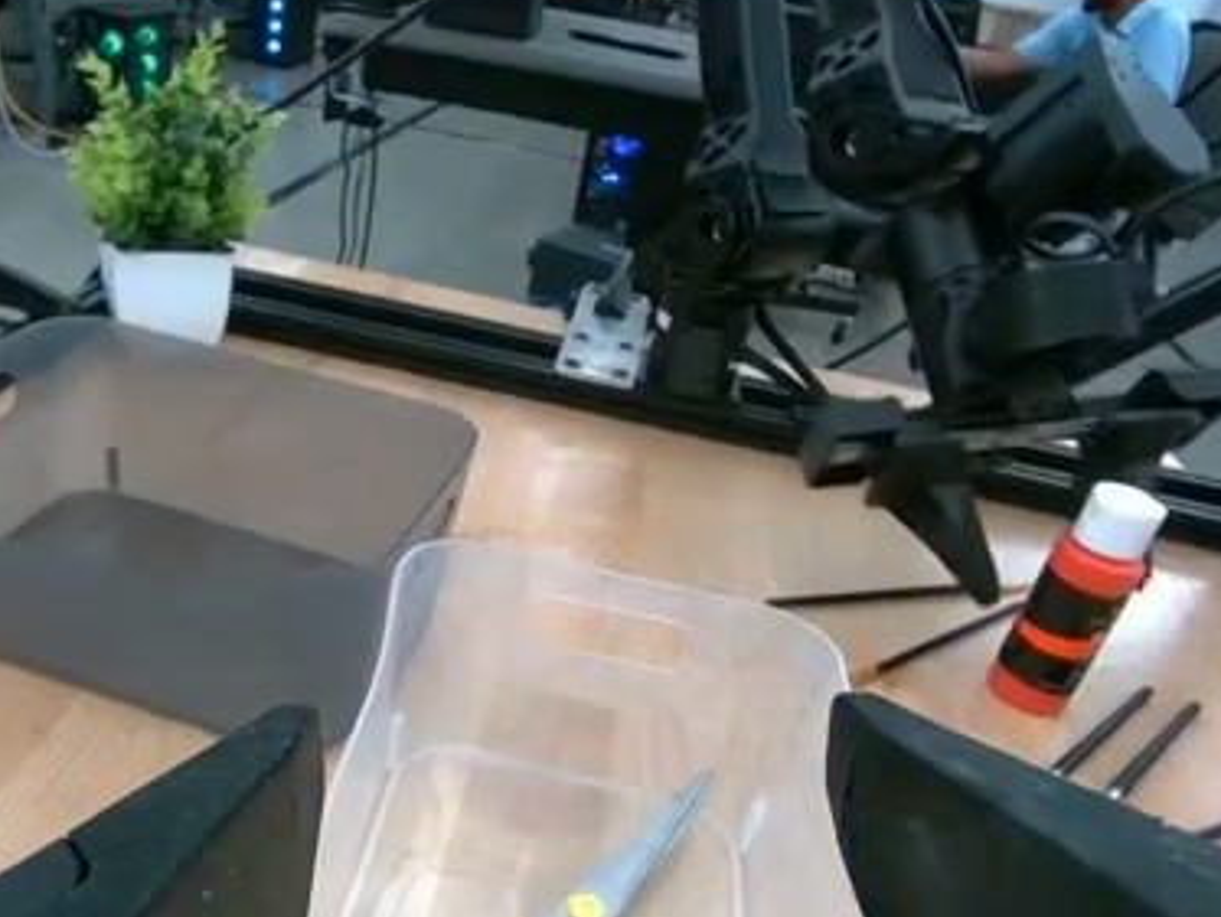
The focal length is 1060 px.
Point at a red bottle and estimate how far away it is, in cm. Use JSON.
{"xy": [1098, 569], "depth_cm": 41.6}
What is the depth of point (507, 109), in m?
1.057
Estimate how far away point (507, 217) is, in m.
4.181
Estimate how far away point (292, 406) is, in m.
0.447
